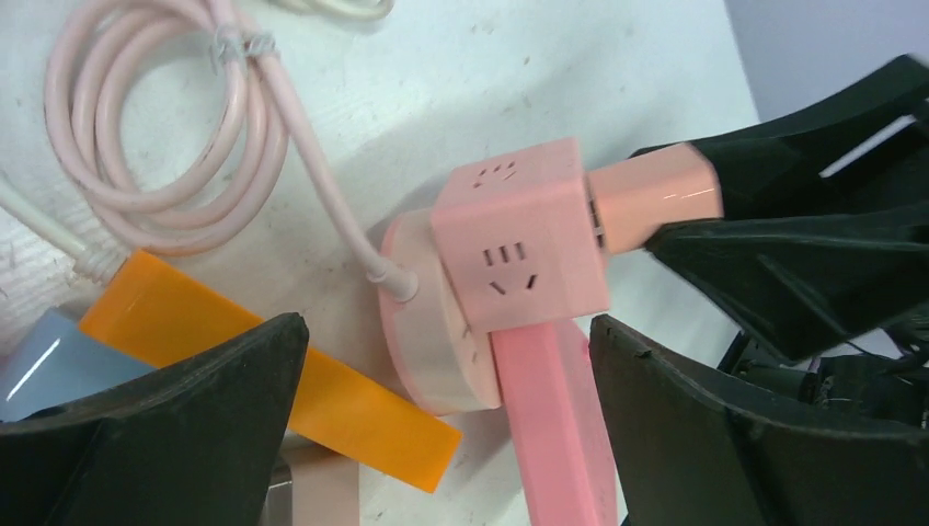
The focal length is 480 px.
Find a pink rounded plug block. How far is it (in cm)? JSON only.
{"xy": [439, 353], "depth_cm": 18.5}
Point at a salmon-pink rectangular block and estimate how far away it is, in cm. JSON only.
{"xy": [514, 232], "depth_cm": 17.4}
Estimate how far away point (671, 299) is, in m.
0.42
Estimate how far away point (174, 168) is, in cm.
20.0
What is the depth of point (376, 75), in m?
0.26
